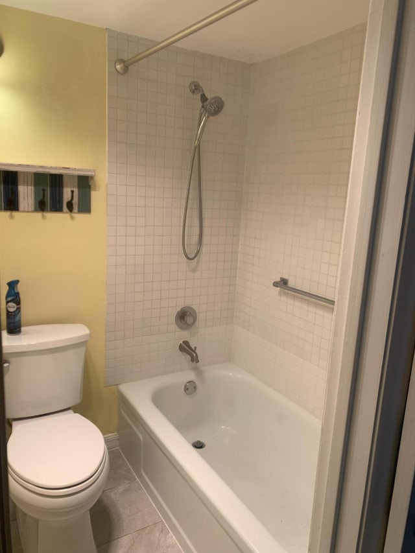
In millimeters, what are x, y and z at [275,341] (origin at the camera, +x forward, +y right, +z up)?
(2350, 380, -363)

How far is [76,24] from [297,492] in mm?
2404

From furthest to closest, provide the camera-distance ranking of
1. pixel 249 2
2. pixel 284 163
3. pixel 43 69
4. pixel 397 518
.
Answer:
pixel 284 163, pixel 43 69, pixel 249 2, pixel 397 518

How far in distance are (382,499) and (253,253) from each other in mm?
1846

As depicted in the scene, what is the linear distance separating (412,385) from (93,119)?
1879mm

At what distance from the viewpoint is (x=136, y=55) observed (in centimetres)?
197

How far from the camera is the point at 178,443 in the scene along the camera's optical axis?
1.85 m

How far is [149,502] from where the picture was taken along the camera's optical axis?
2.08 meters

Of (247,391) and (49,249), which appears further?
(247,391)

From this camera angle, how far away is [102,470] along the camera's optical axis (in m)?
1.63

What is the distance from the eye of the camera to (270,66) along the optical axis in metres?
2.28

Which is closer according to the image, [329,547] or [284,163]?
[329,547]

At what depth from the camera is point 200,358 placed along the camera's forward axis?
262 cm

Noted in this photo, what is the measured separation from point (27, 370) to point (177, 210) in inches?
44.0

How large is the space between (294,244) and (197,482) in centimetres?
121

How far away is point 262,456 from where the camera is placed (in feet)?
7.45

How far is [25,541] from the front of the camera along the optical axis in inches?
67.8

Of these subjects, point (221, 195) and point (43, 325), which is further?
point (221, 195)

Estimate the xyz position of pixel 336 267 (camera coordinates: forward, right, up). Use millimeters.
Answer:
(1947, 595, 42)

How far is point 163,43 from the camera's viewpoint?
1.68m

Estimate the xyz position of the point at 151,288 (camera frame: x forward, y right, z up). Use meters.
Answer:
(2.37, -0.31, -0.07)

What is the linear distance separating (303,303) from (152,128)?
3.90ft

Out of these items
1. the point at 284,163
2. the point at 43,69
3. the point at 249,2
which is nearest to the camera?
the point at 249,2
